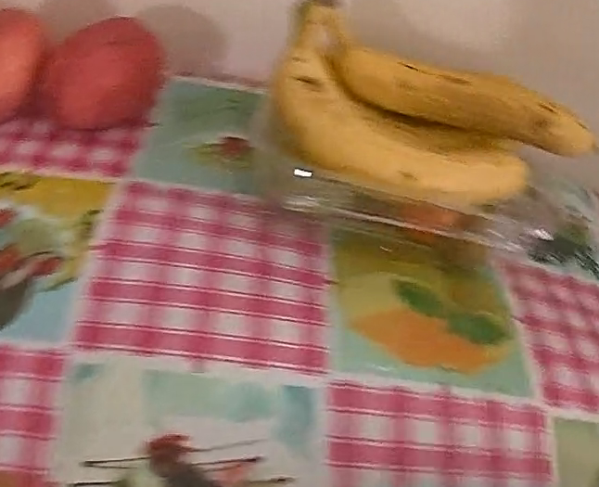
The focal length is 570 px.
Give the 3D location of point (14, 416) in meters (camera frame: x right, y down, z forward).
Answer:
(-0.126, 0.063, 0.218)

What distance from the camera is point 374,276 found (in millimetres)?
317

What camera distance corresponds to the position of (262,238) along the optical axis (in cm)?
31.9

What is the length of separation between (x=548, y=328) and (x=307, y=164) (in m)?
0.177

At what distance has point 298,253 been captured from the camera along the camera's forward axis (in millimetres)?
317

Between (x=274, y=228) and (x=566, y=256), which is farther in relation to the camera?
(x=566, y=256)

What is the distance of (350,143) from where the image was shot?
0.941 feet

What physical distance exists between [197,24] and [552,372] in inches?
13.55

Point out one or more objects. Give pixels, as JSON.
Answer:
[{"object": "glass dish", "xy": [420, 215]}]

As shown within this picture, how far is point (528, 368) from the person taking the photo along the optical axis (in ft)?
0.966

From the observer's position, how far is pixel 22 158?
0.327 m

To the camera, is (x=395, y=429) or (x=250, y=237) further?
(x=250, y=237)

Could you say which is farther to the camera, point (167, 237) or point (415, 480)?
point (167, 237)

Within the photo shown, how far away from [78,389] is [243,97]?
0.254m

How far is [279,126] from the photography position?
0.295 m

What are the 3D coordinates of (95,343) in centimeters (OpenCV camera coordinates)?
(-9.4, 3.9, 24.8)

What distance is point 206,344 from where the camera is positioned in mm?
259

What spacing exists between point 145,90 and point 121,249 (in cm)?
11.9
